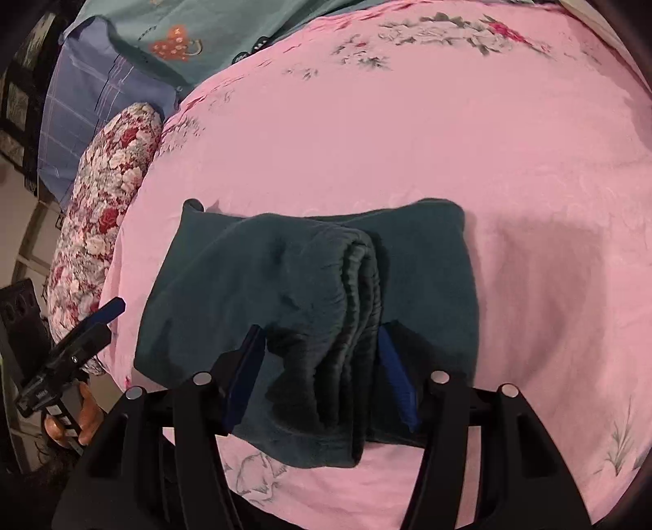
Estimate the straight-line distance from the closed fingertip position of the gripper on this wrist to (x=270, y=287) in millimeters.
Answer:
39

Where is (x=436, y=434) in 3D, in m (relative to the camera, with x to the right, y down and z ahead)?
(0.030, 0.044, 0.050)

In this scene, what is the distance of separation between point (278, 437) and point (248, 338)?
0.057m

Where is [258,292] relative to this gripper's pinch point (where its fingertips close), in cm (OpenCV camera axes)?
(-3.7, -2.2, 0.9)

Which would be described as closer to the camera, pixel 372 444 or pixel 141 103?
pixel 372 444

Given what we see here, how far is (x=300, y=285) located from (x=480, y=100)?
227mm

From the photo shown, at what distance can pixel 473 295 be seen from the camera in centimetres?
10.4

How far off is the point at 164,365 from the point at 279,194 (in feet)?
0.591

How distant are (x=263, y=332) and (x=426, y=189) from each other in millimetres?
135

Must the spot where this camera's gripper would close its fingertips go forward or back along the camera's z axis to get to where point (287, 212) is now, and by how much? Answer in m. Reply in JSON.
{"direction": "forward", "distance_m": 0.079}

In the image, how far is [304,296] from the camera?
4.70 inches

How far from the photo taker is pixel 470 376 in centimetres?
9.4

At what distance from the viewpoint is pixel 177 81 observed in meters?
0.537

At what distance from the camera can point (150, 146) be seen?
1.908 ft

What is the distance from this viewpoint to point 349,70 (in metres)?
0.259

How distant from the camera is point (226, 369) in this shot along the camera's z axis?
81mm

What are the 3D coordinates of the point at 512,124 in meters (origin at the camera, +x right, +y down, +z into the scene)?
(0.155, -0.116, 0.136)

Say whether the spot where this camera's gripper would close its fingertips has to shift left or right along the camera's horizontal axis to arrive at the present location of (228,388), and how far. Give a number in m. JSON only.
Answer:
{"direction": "left", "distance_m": 0.032}

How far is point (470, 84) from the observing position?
167 millimetres

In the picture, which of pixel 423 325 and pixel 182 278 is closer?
pixel 423 325

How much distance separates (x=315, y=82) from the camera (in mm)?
285

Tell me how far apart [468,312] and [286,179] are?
0.632 feet

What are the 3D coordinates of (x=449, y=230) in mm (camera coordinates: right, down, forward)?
(63, -18, 114)

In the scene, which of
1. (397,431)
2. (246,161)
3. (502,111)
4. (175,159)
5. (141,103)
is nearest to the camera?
(397,431)

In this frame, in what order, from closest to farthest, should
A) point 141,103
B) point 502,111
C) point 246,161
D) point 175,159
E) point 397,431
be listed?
point 397,431 < point 502,111 < point 246,161 < point 175,159 < point 141,103

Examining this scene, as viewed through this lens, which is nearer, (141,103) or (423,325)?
(423,325)
